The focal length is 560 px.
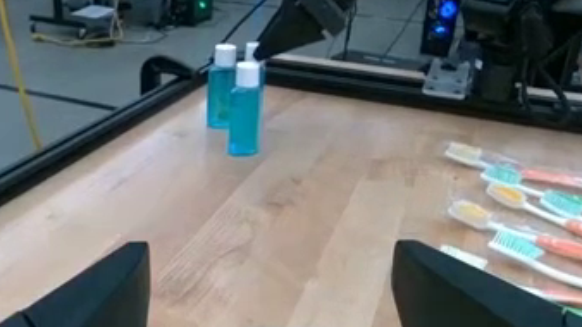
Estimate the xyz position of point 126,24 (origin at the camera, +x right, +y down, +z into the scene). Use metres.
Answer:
(-1.505, -1.266, 4.936)

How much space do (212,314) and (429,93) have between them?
47.5 cm

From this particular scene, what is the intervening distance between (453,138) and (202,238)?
0.338m

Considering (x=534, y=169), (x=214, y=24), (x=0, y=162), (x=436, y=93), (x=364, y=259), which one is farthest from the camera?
(x=214, y=24)

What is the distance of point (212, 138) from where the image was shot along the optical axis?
0.588 metres

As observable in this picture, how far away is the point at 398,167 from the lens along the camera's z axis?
22.01 inches

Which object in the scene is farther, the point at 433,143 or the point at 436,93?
the point at 436,93

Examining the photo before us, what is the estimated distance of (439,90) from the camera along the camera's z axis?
734mm

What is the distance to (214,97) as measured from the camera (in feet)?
1.984

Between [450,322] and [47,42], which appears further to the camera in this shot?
[47,42]

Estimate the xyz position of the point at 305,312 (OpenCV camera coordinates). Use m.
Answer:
(0.008, 0.092, 0.350)

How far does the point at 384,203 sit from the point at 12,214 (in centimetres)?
30.8

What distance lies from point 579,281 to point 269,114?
1.219 feet

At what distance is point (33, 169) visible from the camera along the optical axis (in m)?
0.466

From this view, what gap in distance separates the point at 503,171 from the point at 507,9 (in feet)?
0.676

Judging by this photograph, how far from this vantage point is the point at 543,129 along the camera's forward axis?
0.686 metres

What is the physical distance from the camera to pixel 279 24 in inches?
21.95

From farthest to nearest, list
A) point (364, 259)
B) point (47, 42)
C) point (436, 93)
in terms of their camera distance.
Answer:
point (47, 42), point (436, 93), point (364, 259)

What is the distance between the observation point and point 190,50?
431.7 centimetres

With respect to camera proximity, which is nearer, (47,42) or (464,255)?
(464,255)

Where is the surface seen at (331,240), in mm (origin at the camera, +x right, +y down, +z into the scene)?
(29, 58, 430)

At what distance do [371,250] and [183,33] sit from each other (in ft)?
15.387

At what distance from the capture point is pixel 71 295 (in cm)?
7.7
